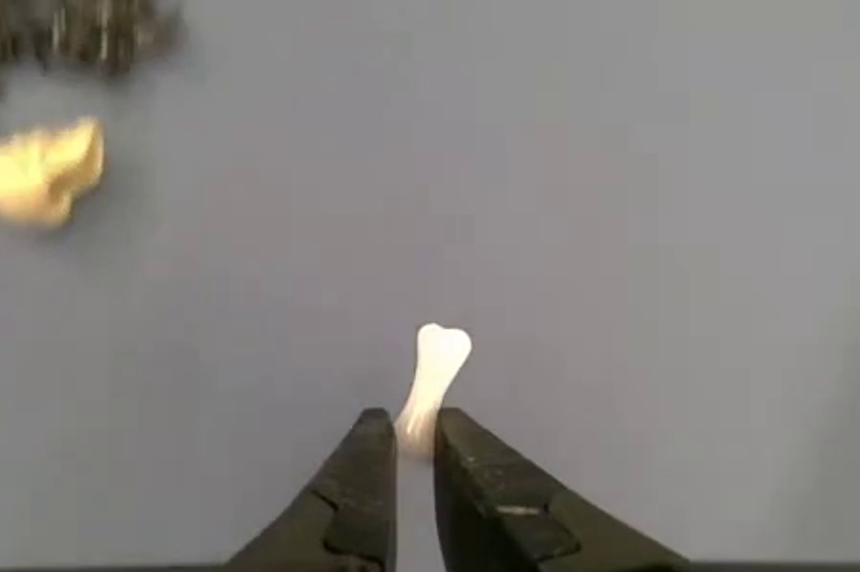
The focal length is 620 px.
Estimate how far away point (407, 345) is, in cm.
13.6
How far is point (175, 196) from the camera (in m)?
0.131
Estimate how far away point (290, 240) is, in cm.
13.4
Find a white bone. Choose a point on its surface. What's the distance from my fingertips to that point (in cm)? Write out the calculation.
Where the fingertips would meet: at (411, 453), depth ≈ 10.9 cm
White bone: at (443, 343), depth ≈ 11.0 cm
Forward = object depth − fingertip depth = 11.0 − 10.9 = 0.1 cm
Right of the fingertips ≈ 0.6 cm
Down from the fingertips ≈ -1.9 cm
Straight-line distance = √(forward² + right² + down²) = √(0.1² + 0.6² + (-1.9)²) = 2.0 cm
